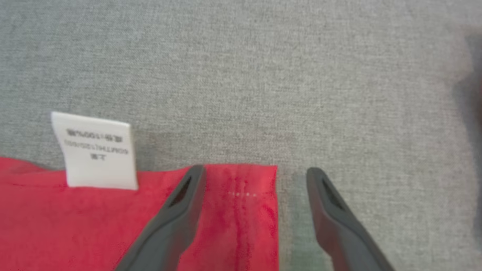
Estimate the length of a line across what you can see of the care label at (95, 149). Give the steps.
Actual size ~ 2.5 cm
Edges: (60, 148), (134, 152)
Size in the image = sqrt((134 - 60)**2 + (152 - 148)**2) = 74 px
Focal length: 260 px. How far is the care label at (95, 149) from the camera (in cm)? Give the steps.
Distance = focal length * actual size / size in the image = 260 * 2.5 / 74 = 8.8 cm
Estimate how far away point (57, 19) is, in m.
0.138
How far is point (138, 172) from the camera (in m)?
0.115
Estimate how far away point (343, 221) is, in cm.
7.9
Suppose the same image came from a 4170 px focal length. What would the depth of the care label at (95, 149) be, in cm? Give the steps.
Distance = focal length * actual size / size in the image = 4170 * 2.5 / 74 = 140.9 cm
